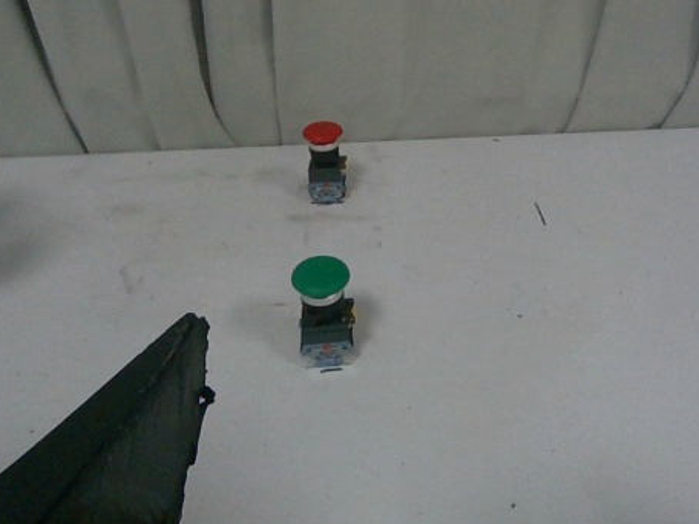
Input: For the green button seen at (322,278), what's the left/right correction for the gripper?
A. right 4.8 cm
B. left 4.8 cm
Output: B. left 4.8 cm
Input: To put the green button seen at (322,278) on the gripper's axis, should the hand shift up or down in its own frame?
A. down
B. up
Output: A. down
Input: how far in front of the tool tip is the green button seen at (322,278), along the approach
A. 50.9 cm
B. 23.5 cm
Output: B. 23.5 cm
